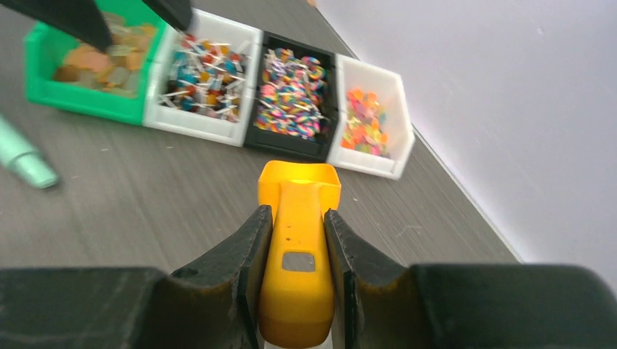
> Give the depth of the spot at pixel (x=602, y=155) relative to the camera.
Roughly 16.4 in from the viewpoint.
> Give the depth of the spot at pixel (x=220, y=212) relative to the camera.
Roughly 15.3 in from the viewpoint.
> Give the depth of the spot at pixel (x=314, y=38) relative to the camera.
Roughly 25.0 in from the viewpoint.
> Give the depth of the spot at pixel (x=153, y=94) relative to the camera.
Roughly 14.5 in from the viewpoint.
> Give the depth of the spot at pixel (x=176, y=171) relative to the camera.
Roughly 15.5 in from the viewpoint.
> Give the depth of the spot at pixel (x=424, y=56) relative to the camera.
Roughly 22.2 in from the viewpoint.
